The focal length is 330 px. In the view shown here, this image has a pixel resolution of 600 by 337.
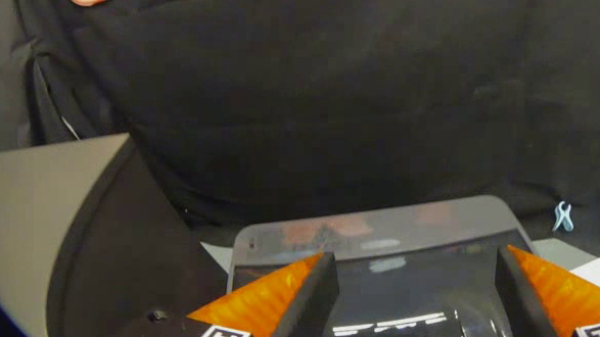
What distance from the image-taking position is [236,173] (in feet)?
3.271

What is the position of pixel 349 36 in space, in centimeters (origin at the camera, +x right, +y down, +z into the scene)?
(9.3, -32.7, 65.8)

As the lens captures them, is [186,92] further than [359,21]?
Yes

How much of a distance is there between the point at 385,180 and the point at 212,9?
0.707 metres

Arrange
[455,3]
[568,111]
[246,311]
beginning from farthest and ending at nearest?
[568,111] > [455,3] > [246,311]

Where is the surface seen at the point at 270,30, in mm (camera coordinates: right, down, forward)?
(-84, -334, 661)

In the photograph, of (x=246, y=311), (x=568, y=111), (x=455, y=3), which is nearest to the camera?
(x=246, y=311)

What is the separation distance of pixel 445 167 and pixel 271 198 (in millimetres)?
554

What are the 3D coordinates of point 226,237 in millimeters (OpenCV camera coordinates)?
(-341, 345, 1395)

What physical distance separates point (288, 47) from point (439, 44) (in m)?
0.345

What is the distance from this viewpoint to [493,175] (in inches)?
35.99

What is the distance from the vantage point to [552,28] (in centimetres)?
56.0

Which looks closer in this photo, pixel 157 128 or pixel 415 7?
pixel 415 7

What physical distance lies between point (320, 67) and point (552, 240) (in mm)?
1233

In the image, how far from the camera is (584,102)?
26.04 inches

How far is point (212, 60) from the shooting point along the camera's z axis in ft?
2.376

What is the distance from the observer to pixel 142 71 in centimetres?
76.3

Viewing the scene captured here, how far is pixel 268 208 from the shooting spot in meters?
1.110

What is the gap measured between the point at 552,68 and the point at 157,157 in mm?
1217

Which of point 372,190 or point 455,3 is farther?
point 372,190

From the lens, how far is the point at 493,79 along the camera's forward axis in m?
0.690

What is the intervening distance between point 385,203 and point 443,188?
191 millimetres

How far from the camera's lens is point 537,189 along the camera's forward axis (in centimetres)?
93.2
